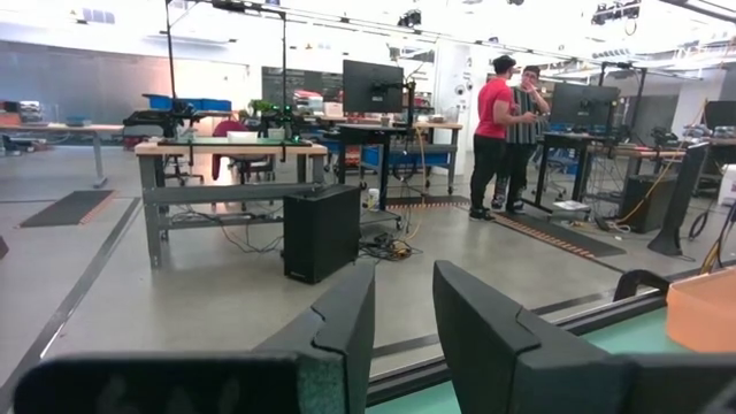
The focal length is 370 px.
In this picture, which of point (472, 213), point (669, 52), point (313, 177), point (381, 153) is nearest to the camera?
point (313, 177)

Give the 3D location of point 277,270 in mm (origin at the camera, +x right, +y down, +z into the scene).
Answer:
(-639, 408, 2547)

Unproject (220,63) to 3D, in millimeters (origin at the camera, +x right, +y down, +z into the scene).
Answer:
(-1817, -1771, 4455)

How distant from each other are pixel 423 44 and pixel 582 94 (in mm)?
2106

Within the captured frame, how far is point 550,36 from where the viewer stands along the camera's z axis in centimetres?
487.2

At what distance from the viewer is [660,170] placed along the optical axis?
3.60 m

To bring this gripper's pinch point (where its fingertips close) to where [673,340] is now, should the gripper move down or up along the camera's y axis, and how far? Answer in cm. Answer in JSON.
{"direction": "down", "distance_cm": 14.3}

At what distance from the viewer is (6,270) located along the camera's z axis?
7.828 feet

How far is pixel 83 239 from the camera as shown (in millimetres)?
2908

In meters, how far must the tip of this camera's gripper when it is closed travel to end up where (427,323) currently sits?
2.00

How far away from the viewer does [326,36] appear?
4.56 metres

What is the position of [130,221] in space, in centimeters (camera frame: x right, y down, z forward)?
(-217.5, 9.3, 333.8)

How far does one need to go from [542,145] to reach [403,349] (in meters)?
2.98

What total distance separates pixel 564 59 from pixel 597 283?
3.69 m

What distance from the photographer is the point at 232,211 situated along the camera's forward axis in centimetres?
311.1

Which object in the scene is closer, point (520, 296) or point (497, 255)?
point (520, 296)

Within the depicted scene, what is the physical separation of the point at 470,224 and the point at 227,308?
2449 millimetres

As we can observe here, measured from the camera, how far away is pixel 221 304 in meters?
2.11

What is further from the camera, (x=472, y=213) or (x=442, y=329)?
(x=472, y=213)

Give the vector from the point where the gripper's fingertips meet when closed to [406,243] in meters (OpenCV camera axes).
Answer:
(0.288, 0.253, 3.056)

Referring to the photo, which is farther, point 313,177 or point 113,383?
point 313,177

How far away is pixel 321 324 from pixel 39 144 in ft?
21.84

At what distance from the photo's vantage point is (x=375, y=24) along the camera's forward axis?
14.197 ft

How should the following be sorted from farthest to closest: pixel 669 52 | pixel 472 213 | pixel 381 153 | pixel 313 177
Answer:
pixel 669 52 → pixel 472 213 → pixel 381 153 → pixel 313 177

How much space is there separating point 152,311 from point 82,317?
1.096 feet

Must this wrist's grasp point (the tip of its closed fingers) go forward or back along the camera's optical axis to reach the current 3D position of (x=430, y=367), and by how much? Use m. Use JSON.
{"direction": "forward", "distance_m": 0.257}

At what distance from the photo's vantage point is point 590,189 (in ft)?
14.22
